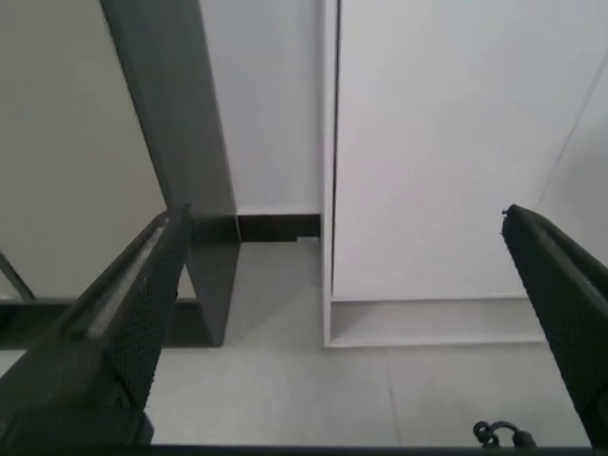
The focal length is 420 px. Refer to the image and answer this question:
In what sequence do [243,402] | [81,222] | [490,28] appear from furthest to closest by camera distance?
1. [243,402]
2. [81,222]
3. [490,28]

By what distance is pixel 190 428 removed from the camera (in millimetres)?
678

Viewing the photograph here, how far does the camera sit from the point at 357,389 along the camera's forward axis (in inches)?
28.15

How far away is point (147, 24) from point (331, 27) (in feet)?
0.700

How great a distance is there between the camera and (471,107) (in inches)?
17.75

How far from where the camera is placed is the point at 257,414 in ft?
2.265

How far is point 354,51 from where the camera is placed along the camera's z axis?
0.414 m

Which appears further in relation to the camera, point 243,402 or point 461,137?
point 243,402

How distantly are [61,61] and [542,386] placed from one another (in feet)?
2.792

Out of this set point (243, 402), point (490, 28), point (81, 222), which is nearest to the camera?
point (490, 28)

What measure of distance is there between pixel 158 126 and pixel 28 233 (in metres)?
0.258

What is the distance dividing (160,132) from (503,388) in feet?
2.257

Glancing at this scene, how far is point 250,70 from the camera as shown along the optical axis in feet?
2.379

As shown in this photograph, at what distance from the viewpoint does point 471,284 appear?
0.647 meters

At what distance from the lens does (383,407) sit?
0.692 metres

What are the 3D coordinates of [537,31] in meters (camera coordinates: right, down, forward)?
(0.230, -0.194, 0.399)

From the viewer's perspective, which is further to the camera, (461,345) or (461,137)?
(461,345)

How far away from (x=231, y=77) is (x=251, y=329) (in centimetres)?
46.8

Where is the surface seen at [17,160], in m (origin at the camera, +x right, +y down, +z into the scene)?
(-0.343, -0.081, 0.505)

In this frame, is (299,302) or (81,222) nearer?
(81,222)

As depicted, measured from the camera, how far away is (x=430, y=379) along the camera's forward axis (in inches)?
28.47

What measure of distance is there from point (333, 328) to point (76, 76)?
560 millimetres

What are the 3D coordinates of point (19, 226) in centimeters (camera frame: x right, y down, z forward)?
(-38.7, -0.2, 57.3)
